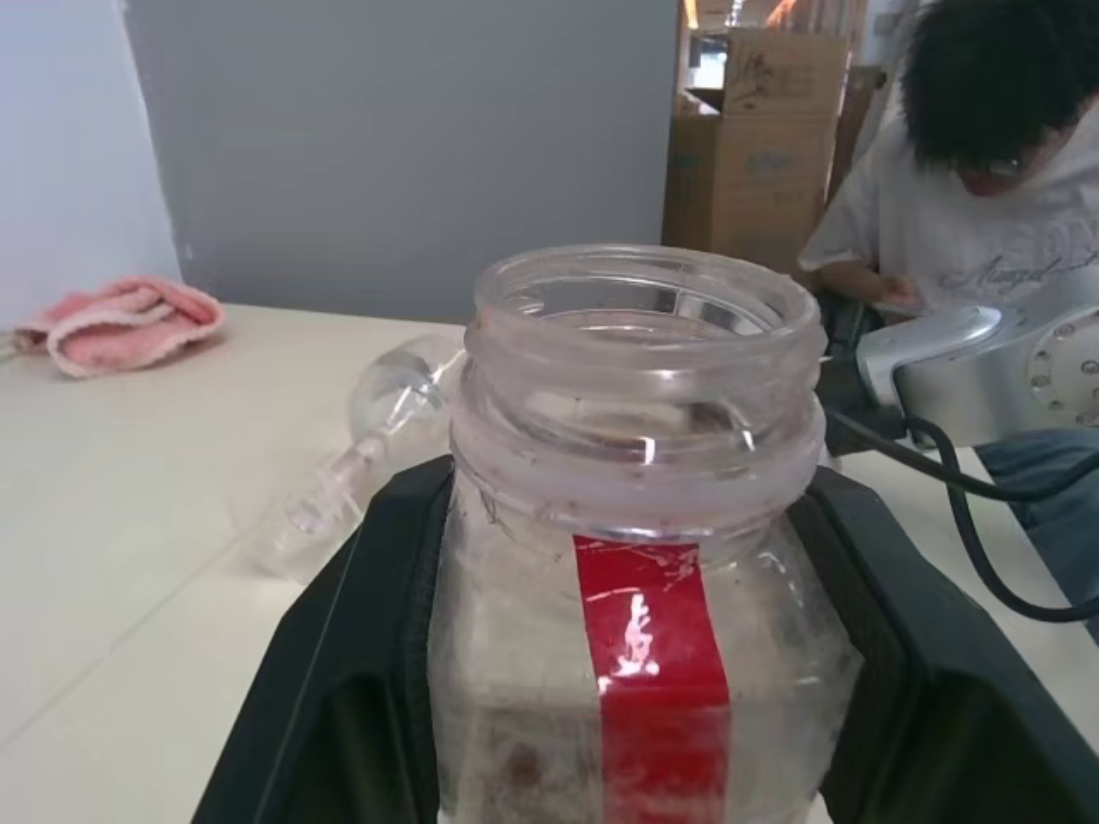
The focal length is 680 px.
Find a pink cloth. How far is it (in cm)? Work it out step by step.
Position in the image: (139, 321)
Edge pixels: (44, 350), (213, 299)
Apparent span = √((213 − 44)² + (350 − 299)²) = 177 px
Actual span ≈ 13.8 cm
Distance = focal length × actual span / apparent span = 680 × 13.8 / 177 = 53.0 cm
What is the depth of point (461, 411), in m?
0.07
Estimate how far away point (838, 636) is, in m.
0.07
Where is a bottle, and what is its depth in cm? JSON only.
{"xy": [673, 642], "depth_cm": 6.2}
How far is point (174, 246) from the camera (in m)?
0.79
